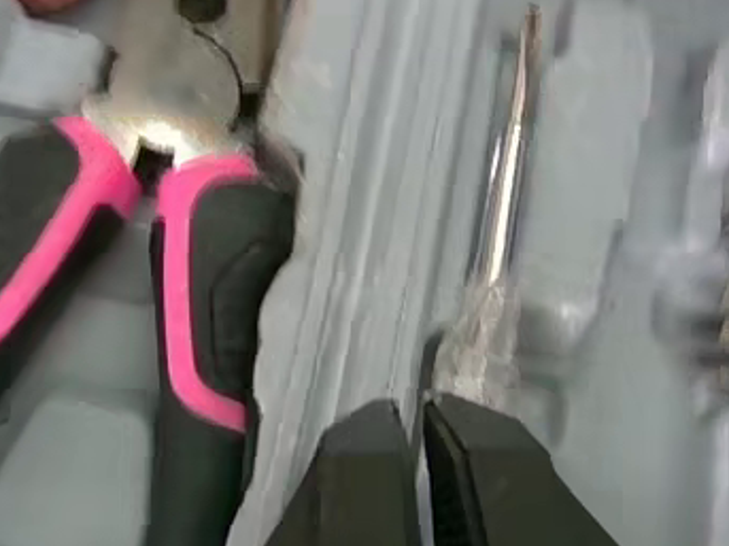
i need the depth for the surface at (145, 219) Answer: 142 mm
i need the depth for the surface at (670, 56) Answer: 165 mm
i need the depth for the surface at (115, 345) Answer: 134 mm
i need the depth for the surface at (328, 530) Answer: 69 mm
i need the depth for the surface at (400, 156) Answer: 142 mm
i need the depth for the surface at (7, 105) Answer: 143 mm
